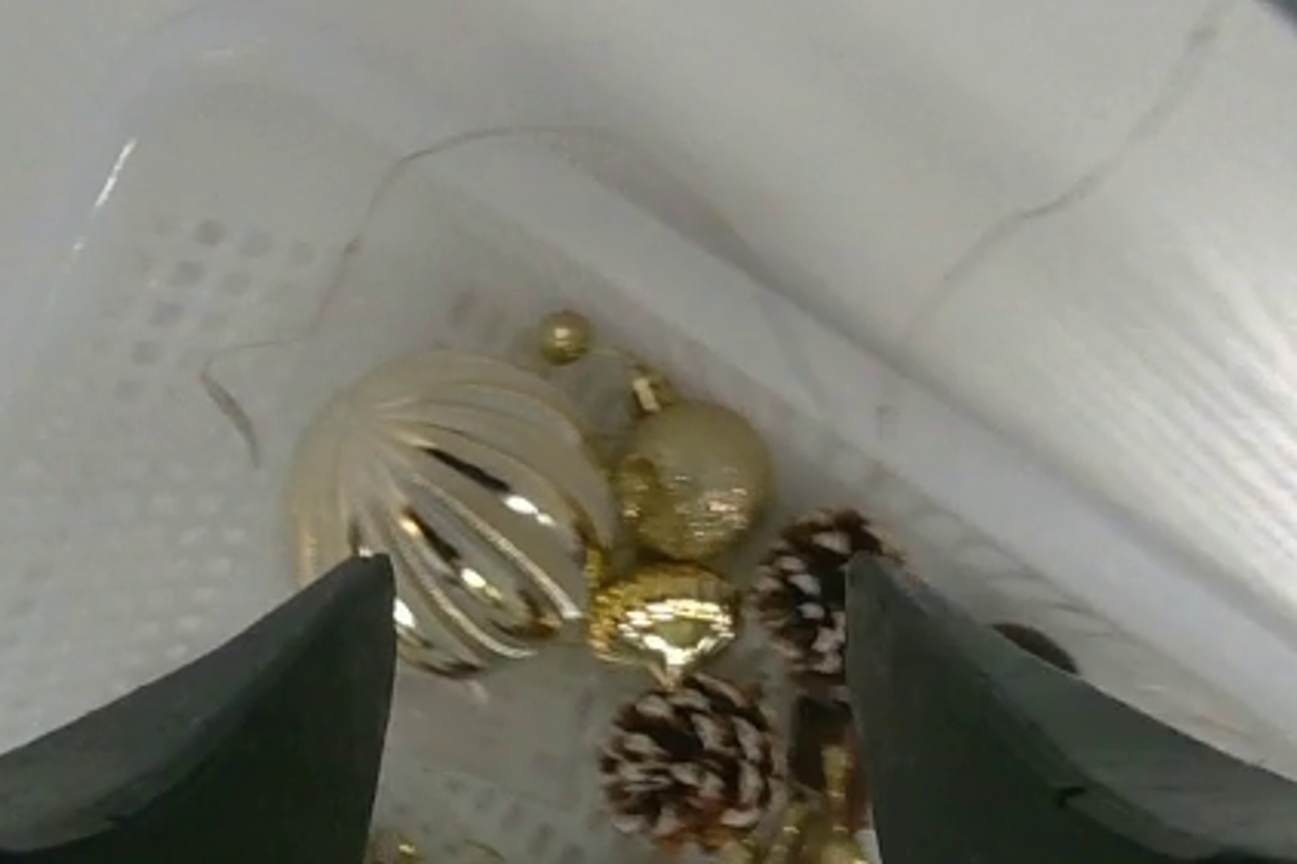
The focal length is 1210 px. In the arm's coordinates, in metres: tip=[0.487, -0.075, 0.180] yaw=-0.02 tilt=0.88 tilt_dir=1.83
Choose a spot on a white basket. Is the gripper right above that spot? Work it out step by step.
White basket: at (75, 533)
Spot straight below the gripper: (814, 486)
Gap right in the image ≈ -0.173 m
Gap up in the image ≈ -0.010 m
Image right, in the arm's axes = (cos(yaw), sin(yaw)) = (cos(-0.02), sin(-0.02)) = (1.000, -0.020)
Image up, in the arm's axes = (-sin(yaw), cos(yaw)) = (0.020, 1.000)
Move = gap right · image right + gap up · image up = -0.173 · (1.000, -0.020) + (-0.010) · (0.020, 1.000) = (-0.173, -0.007) m
Goal = tip + move = (0.487, -0.075) + (-0.173, -0.007) = (0.314, -0.082) m
Distance to move = √((-0.173)² + (-0.007)²) = 0.173 m
Lined up (within 0.02 m)? 0.173 ≥ 0.02, so no
